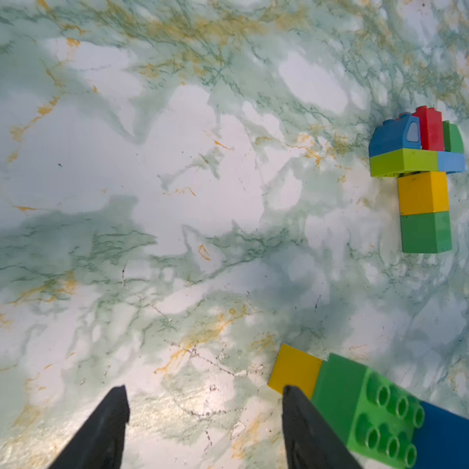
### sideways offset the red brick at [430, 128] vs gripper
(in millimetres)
Something like 230 mm to the right.

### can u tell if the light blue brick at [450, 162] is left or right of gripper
Going by the photo, right.

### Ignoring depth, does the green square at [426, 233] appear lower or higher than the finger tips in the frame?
In the frame, the green square at [426, 233] appears higher than the finger tips.

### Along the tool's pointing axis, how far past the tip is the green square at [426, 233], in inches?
Still 7.9 in.

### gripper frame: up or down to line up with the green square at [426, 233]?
Move the gripper down.

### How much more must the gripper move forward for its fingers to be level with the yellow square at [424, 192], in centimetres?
21.7 cm along the approach axis.

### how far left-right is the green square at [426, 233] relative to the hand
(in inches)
Probably 9.1 in to the right.

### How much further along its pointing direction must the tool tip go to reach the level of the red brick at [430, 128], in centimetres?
Approx. 23.9 cm.

